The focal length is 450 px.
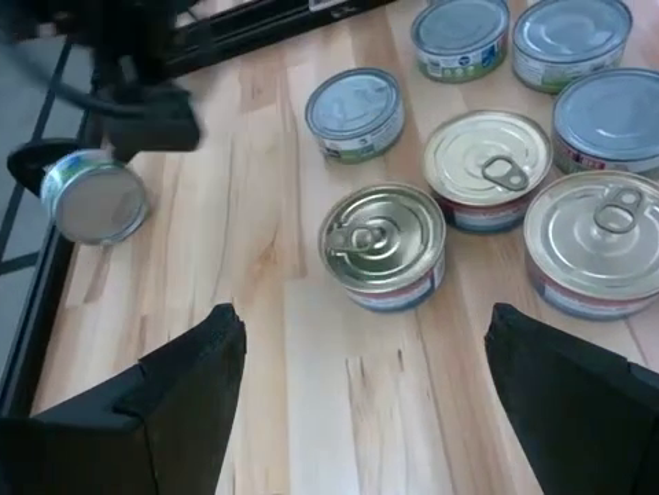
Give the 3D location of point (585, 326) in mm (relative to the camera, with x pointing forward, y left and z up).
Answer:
(274, -158, -49)

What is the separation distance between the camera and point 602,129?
1.000 ft

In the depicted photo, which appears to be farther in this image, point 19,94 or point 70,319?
point 19,94

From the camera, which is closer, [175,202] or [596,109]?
[596,109]

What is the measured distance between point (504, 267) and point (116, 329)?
12.53 inches

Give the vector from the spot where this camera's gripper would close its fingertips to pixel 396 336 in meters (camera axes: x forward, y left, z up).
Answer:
(0.196, -0.037, -0.041)

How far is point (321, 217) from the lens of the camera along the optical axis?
37.7 cm

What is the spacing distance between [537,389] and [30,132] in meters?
2.90

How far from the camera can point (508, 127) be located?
31.6cm

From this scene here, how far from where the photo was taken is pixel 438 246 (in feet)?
0.93

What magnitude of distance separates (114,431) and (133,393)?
0.041ft

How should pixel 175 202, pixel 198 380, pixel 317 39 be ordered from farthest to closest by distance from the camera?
pixel 317 39 → pixel 175 202 → pixel 198 380

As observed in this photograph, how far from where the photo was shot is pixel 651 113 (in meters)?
0.30

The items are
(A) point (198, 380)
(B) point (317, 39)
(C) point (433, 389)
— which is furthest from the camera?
(B) point (317, 39)

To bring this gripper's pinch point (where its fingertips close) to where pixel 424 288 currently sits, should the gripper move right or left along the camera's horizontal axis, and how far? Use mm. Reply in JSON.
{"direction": "right", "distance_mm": 54}

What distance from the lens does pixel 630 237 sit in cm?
25.3

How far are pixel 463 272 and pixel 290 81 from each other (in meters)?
0.29

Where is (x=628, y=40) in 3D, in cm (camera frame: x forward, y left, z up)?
(37.9, -25.4, 17.6)

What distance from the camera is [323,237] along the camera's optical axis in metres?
0.31

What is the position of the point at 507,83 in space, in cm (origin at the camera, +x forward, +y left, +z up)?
(39.3, -15.6, 14.4)

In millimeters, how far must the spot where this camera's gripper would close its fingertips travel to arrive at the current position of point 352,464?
197

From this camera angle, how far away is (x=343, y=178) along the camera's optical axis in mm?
391

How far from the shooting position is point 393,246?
11.60 inches

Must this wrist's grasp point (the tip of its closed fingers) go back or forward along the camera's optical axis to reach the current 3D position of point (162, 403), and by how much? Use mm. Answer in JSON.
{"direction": "back", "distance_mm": 47}

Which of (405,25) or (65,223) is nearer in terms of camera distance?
(65,223)

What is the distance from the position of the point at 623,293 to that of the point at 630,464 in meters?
0.21

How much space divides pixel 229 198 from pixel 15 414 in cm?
25.0
